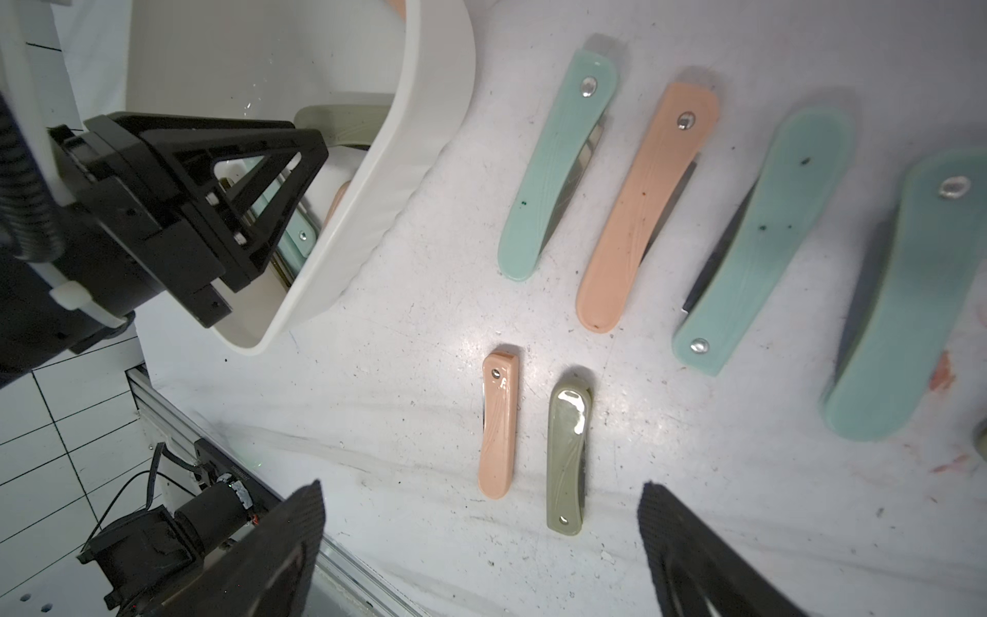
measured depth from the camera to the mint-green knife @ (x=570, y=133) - 150 millimeters
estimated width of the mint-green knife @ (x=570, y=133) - 24 millimeters
